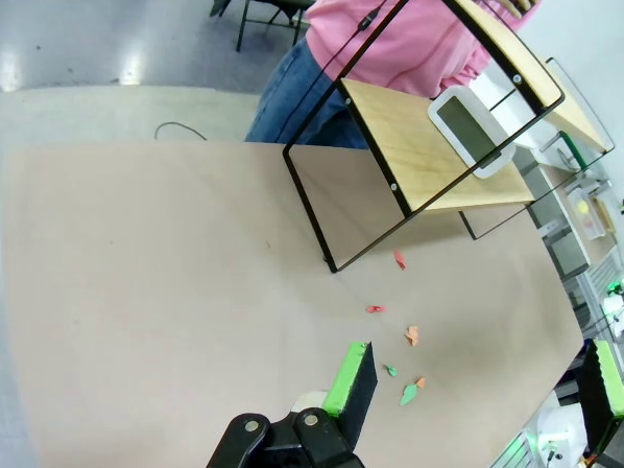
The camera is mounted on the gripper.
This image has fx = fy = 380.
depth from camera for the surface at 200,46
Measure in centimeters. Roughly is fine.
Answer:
165 centimeters
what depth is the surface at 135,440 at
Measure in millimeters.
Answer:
293 millimeters
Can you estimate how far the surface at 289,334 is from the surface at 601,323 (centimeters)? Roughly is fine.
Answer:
145 centimeters
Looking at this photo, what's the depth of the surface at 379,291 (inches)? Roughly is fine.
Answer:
21 inches
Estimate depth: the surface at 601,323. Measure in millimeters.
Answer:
1191 millimeters
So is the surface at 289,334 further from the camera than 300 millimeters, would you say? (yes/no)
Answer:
yes
